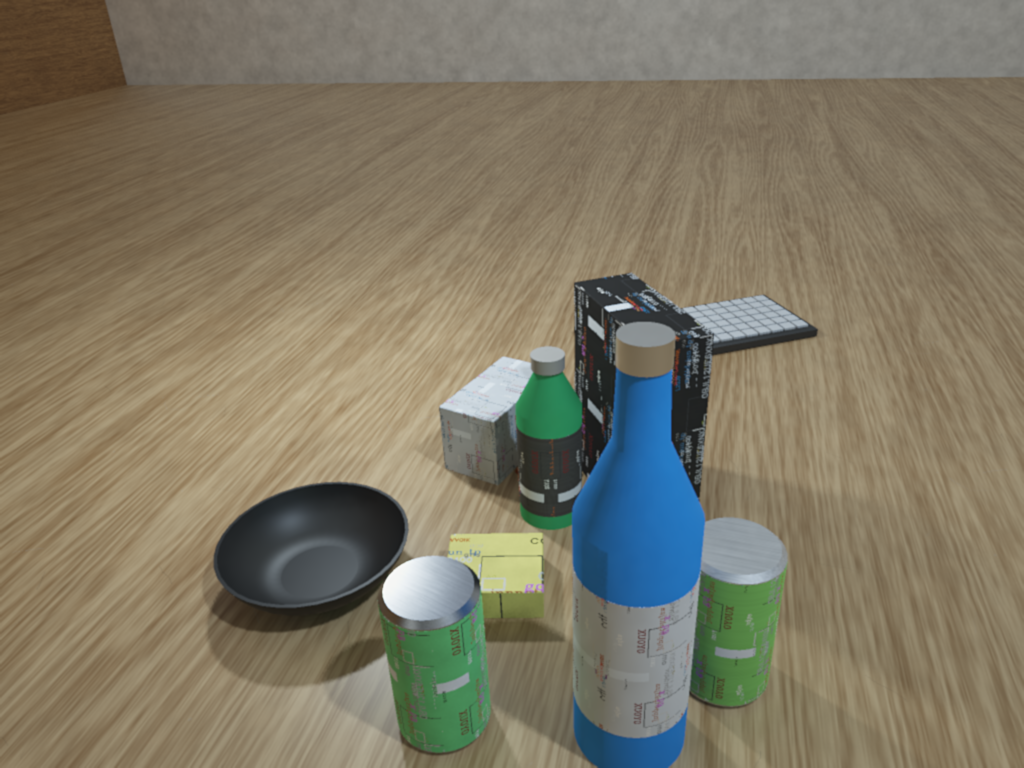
Is the distance from the camera to the can located at (736, 611) smaller than the distance from the camera to the box located at (484, 422)?
yes
the camera and the bowl located at (311, 548) more than 1000 millimetres apart?
no
Which of the spot at pixel (637, 2) and the spot at pixel (410, 601) is the camera farther from? Tell me briefly.
the spot at pixel (637, 2)
Give me the depth of the bottle located at (636, 571). In mm, please. Tell me briefly.
429 millimetres.
Which one is more distant from the lens: the spot at pixel (751, 342) or the spot at pixel (816, 141)? Tell me briefly.
The spot at pixel (816, 141), by depth.
Would you say the spot at pixel (70, 415) or the spot at pixel (328, 514) is farther from the camera? Tell me briefly.
The farther one is the spot at pixel (70, 415).
So is the spot at pixel (496, 493) further from the camera than 500 millimetres, would you say?
yes
Please give distance of the spot at pixel (410, 601) from the bowl located at (311, 548). In mm, please. Tell me briefly.
roughly 259 millimetres
